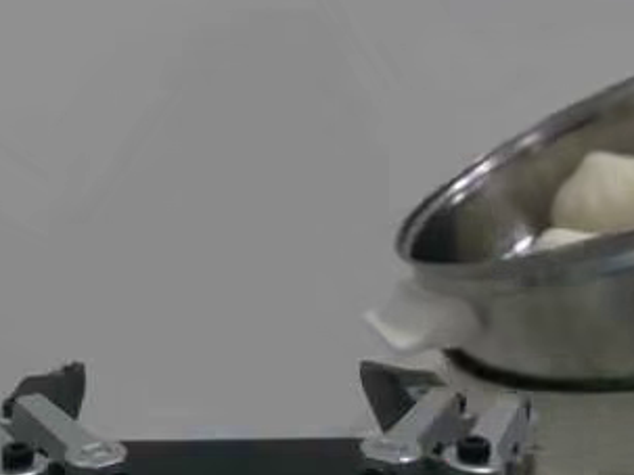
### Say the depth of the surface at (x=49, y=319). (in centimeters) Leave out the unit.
67.8

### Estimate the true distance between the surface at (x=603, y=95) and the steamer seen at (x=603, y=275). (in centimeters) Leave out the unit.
27.9

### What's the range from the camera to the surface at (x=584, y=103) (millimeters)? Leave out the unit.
566

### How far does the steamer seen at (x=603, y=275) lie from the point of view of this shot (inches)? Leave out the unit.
12.9

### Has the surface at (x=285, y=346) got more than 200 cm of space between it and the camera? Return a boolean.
False

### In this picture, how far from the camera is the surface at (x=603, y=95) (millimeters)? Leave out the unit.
561

